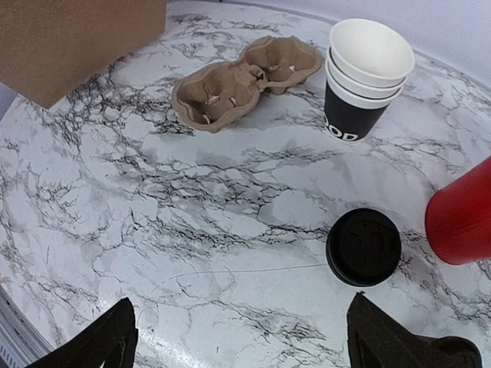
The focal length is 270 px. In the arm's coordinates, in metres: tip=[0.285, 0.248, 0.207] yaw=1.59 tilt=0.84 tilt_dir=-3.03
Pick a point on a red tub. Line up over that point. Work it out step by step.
Red tub: at (464, 215)
Going straight down, the gripper lands at: (260, 294)
Offset right in the image ≈ 0.215 m
Offset up in the image ≈ 0.053 m
Image right, in the arm's axes = (cos(yaw), sin(yaw)) = (cos(1.59), sin(1.59)) = (-0.019, 1.000)
Image up, in the arm's axes = (-sin(yaw), cos(yaw)) = (-1.000, -0.019)
Move = offset right * image right + offset up * image up = 0.215 * (-0.019, 1.000) + 0.053 * (-1.000, -0.019) = (-0.057, 0.214) m
Target = tip + move = (0.285, 0.248) + (-0.057, 0.214) = (0.228, 0.462) m
Length of the move = sqrt((-0.057)^2 + 0.214^2) = 0.221 m
Already lined up (within 0.02 m)? 0.221 >= 0.02, so no
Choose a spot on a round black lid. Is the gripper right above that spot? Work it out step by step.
Round black lid: at (364, 247)
Going straight down, the gripper lands at: (260, 294)
Offset right in the image ≈ 0.114 m
Offset up in the image ≈ 0.042 m
Image right, in the arm's axes = (cos(yaw), sin(yaw)) = (cos(1.59), sin(1.59)) = (-0.019, 1.000)
Image up, in the arm's axes = (-sin(yaw), cos(yaw)) = (-1.000, -0.019)
Move = offset right * image right + offset up * image up = 0.114 * (-0.019, 1.000) + 0.042 * (-1.000, -0.019) = (-0.044, 0.113) m
Target = tip + move = (0.285, 0.248) + (-0.044, 0.113) = (0.241, 0.361) m
Length of the move = sqrt((-0.044)^2 + 0.113^2) = 0.121 m
Lined up (within 0.02 m)? 0.121 >= 0.02, so no
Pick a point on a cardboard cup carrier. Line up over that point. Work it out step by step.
Cardboard cup carrier: at (245, 80)
Going straight down, the gripper lands at: (260, 294)
Offset right in the image ≈ -0.006 m
Offset up in the image ≈ 0.261 m
Image right, in the arm's axes = (cos(yaw), sin(yaw)) = (cos(1.59), sin(1.59)) = (-0.019, 1.000)
Image up, in the arm's axes = (-sin(yaw), cos(yaw)) = (-1.000, -0.019)
Move = offset right * image right + offset up * image up = -0.006 * (-0.019, 1.000) + 0.261 * (-1.000, -0.019) = (-0.261, -0.011) m
Target = tip + move = (0.285, 0.248) + (-0.261, -0.011) = (0.024, 0.237) m
Length of the move = sqrt((-0.261)^2 + (-0.011)^2) = 0.261 m
Already lined up (within 0.02 m)? 0.261 >= 0.02, so no
